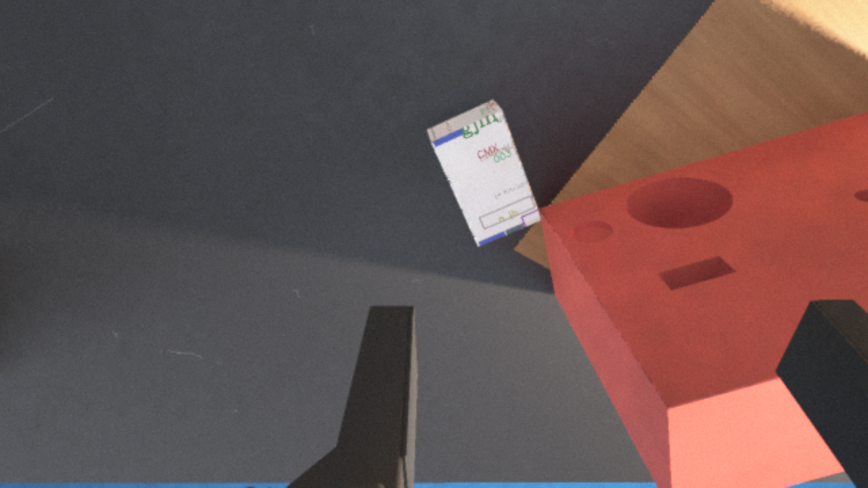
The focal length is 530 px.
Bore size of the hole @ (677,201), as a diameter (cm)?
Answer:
5
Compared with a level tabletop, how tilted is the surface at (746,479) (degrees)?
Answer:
0
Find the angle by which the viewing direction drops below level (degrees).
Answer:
59
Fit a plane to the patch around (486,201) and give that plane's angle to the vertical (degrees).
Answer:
90
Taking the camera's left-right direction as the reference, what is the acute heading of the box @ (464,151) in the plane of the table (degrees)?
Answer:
67
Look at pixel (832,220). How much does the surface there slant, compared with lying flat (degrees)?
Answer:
90
